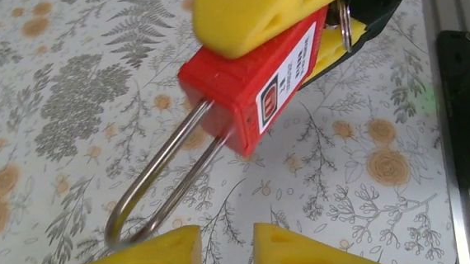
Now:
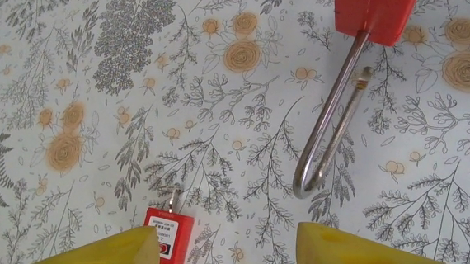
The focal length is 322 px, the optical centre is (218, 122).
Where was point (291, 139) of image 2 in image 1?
[231, 221]
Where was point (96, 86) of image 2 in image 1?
[37, 149]
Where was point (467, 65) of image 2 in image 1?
[386, 161]
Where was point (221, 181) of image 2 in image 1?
hidden
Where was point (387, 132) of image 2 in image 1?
[319, 219]
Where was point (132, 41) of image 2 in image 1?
[82, 108]
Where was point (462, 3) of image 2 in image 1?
[381, 106]
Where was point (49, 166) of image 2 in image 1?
out of view
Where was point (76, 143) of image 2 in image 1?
[3, 211]
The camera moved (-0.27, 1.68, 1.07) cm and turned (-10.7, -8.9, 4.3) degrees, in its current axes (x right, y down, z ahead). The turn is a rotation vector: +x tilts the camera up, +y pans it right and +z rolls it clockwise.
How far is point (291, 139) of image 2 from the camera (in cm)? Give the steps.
Match in image 1: (231, 221)
Lens distortion: small
Corrected for the turn = (231, 221) rotated by (10.7, 8.9, -4.3) degrees = (286, 156)
Disparity in y = 156 - 139 = 17 px
Pixels from centre = 156 - 122 = 34 px
Depth = (focal length * move down - pixels from centre * move ahead) / disparity = (322 * 1.68 - 34 * 1.07) / 17 = (540.96 - 36.38) / 17 = 504.58 / 17 = 29.7 cm
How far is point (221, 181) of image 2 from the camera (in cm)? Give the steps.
Match in image 1: hidden, so can't triangulate
Estimated depth: about 29.6 cm
